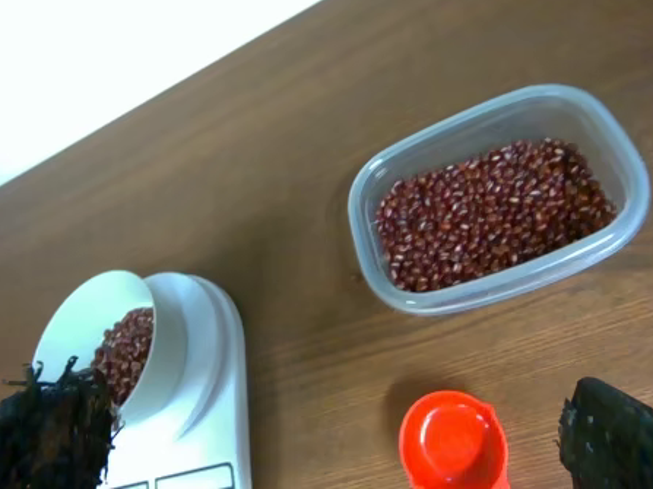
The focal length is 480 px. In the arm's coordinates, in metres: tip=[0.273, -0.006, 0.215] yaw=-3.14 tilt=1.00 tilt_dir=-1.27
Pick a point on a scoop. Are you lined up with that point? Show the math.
Scoop: pixel (453, 440)
Going straight down, the gripper lands at: (498, 457)
Offset right in the image: about -0.026 m
Offset up in the image: about 0.011 m
Image right, in the arm's axes = (cos(yaw), sin(yaw)) = (cos(-3.14), sin(-3.14)) = (-1.000, -0.002)
Image up, in the arm's axes = (-sin(yaw), cos(yaw)) = (0.002, -1.000)
Move = offset right * image right + offset up * image up = -0.026 * (-1.000, -0.002) + 0.011 * (0.002, -1.000) = (0.026, -0.011) m
Target = tip + move = (0.273, -0.006) + (0.026, -0.011) = (0.299, -0.017) m
Distance to move = sqrt(0.026^2 + (-0.011)^2) = 0.028 m
Lined up (within 0.02 m)? 0.028 >= 0.02, so no
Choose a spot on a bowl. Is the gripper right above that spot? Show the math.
Bowl: pixel (550, 110)
Going straight down, the gripper lands at: (498, 457)
Offset right in the image: about 0.065 m
Offset up in the image: about 0.189 m
Image right, in the arm's axes = (cos(yaw), sin(yaw)) = (cos(-3.14), sin(-3.14)) = (-1.000, -0.002)
Image up, in the arm's axes = (-sin(yaw), cos(yaw)) = (0.002, -1.000)
Move = offset right * image right + offset up * image up = 0.065 * (-1.000, -0.002) + 0.189 * (0.002, -1.000) = (-0.065, -0.189) m
Target = tip + move = (0.273, -0.006) + (-0.065, -0.189) = (0.208, -0.195) m
Distance to move = sqrt((-0.065)^2 + (-0.189)^2) = 0.200 m
Lined up (within 0.02 m)? 0.200 >= 0.02, so no
